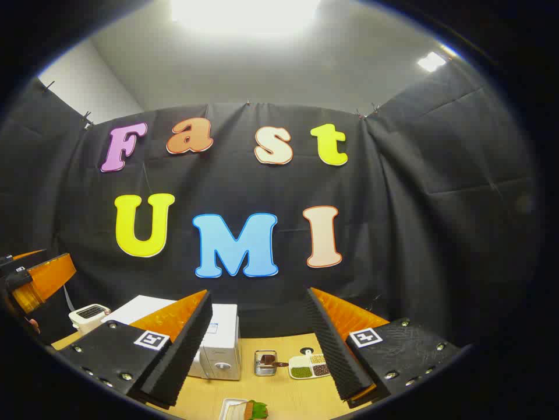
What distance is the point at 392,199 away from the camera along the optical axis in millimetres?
821

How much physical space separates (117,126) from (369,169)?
1440mm

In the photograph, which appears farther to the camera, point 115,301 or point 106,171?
point 106,171

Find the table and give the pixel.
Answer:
(285, 402)

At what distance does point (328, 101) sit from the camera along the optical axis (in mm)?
1898

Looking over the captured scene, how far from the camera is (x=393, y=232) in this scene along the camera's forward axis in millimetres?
797

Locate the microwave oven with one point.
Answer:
(216,343)

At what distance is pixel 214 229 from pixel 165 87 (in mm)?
2058

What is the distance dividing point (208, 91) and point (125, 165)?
1.655 meters

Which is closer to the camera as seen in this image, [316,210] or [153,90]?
[316,210]

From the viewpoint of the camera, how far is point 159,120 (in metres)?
0.729

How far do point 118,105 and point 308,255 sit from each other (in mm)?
2532

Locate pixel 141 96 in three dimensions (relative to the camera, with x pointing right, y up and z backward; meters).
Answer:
(-1.581, 1.582, -1.362)

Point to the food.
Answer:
(247, 410)

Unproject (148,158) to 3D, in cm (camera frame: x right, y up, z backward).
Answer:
(-59.7, 28.0, -68.6)

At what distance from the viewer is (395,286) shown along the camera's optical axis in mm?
712

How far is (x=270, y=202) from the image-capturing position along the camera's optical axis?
0.806 meters

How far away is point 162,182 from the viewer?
68.7 centimetres

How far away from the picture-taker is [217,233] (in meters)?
0.730

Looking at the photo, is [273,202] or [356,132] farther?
[356,132]
